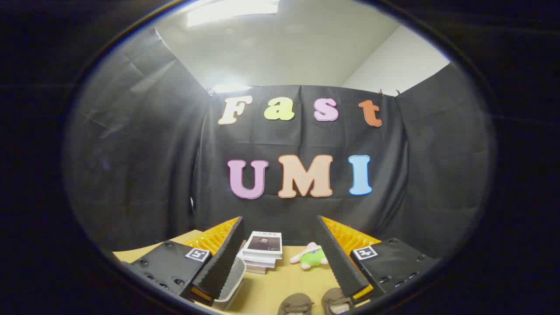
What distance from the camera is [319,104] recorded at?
1083mm

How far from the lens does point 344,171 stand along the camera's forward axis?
94.3cm

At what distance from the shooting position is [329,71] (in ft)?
6.76

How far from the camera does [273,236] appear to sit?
68.0cm

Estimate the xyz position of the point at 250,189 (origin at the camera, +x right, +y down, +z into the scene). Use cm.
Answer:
(-23.8, 22.2, 101.5)

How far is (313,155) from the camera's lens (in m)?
1.00

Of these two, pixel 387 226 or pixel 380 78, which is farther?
pixel 380 78

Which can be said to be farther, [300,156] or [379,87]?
[379,87]

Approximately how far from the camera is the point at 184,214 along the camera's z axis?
32.82 inches

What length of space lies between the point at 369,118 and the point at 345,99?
0.28m

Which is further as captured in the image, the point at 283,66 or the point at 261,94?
the point at 283,66

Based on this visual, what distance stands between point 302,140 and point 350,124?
0.42 m

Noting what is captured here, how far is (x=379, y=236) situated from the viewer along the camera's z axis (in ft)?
2.48

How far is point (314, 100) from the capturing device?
1.10m

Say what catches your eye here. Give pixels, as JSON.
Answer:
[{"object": "wooden table", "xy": [271, 293]}, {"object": "clear plastic storage box", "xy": [232, 280]}]

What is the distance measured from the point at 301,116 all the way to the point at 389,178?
0.86m

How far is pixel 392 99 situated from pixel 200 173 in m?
1.93

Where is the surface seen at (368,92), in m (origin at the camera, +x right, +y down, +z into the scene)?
(0.830, -0.786, 1.058)
